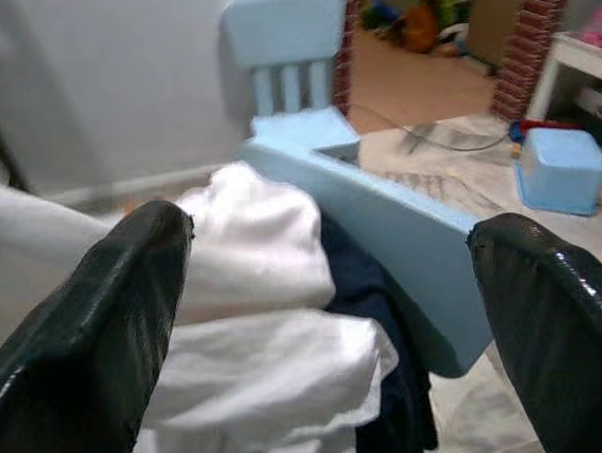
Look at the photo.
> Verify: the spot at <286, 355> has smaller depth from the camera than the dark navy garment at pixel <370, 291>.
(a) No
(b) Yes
b
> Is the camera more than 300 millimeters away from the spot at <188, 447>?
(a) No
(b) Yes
a
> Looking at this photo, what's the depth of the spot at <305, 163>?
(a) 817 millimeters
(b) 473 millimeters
b
